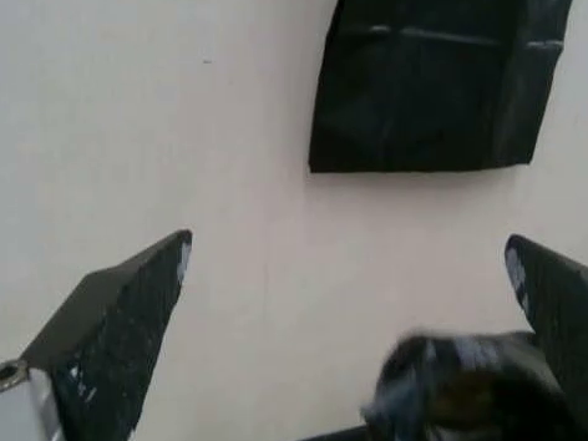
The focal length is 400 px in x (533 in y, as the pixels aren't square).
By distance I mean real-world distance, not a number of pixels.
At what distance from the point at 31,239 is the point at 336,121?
33.2cm

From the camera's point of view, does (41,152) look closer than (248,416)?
Yes

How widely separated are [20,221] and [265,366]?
323mm

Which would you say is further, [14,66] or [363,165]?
[363,165]

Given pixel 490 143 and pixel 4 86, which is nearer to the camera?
pixel 4 86

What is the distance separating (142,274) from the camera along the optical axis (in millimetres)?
103

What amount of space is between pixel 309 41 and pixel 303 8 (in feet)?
0.084

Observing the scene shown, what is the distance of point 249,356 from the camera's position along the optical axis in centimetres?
56.0

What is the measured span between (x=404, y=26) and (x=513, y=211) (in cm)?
30.4

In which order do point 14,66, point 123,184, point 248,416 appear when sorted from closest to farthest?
point 14,66 → point 123,184 → point 248,416

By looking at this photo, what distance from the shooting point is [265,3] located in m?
0.405

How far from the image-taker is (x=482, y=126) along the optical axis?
48.3cm

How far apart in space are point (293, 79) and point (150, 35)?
0.144 m

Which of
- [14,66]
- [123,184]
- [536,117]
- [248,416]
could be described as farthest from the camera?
[248,416]

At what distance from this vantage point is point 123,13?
378mm

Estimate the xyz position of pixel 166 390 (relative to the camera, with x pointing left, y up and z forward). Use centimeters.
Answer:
(17.0, -17.1, 54.2)

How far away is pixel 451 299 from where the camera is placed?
0.617m

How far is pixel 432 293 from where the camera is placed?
0.603m

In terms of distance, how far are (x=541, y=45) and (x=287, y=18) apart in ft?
0.991

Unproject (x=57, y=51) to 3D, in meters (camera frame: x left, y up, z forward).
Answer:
(0.211, 0.113, 0.376)

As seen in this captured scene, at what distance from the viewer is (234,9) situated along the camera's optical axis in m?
0.400

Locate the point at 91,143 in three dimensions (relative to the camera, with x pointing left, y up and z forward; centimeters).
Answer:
(19.9, 5.6, 41.1)

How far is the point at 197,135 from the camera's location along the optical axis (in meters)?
0.435
